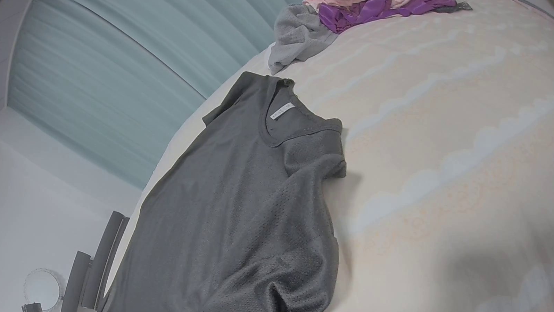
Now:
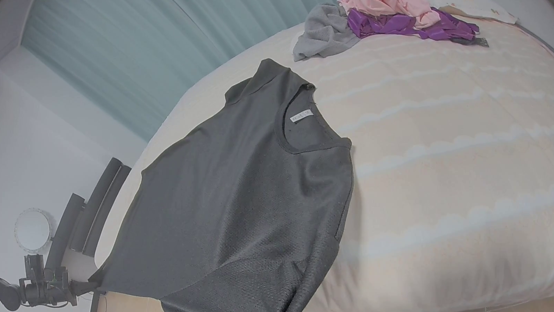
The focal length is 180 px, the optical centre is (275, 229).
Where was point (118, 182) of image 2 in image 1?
[121, 233]
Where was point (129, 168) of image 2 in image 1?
[129, 218]
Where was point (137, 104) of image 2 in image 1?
[128, 155]
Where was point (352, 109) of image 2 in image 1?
[365, 99]
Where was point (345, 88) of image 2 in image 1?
[343, 80]
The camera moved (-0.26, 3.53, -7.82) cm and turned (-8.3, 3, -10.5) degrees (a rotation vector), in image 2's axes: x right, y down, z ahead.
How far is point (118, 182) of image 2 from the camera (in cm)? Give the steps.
Same point in image 1: (121, 233)
Lens distortion: too large to triangulate
Estimated depth ≈ 175.9 cm
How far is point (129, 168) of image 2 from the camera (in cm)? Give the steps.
Same point in image 1: (129, 218)
Lens distortion: too large to triangulate
Estimated depth ≈ 186.2 cm
